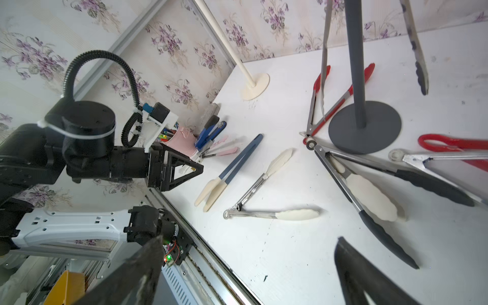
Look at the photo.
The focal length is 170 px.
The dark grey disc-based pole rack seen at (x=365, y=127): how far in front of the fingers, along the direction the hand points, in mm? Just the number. 313
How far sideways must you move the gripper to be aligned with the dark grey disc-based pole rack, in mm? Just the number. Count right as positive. 270
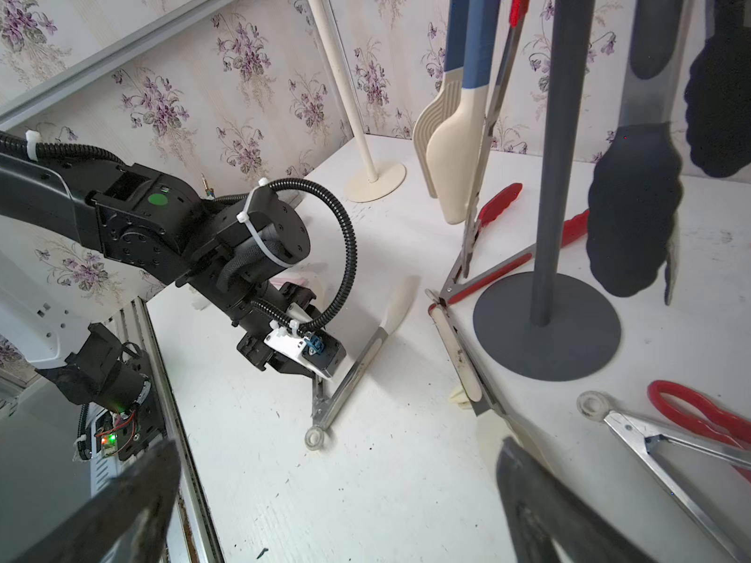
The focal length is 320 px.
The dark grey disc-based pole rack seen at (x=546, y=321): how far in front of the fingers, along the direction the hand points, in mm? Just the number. 235
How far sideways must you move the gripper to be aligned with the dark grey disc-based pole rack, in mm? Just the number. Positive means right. 236
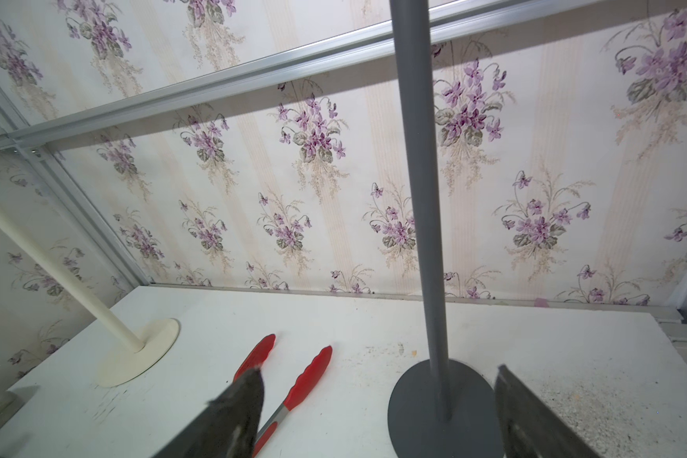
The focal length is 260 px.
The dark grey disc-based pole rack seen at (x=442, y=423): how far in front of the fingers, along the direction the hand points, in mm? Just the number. 128
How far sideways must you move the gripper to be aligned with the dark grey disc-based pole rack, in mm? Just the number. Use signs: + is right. 82
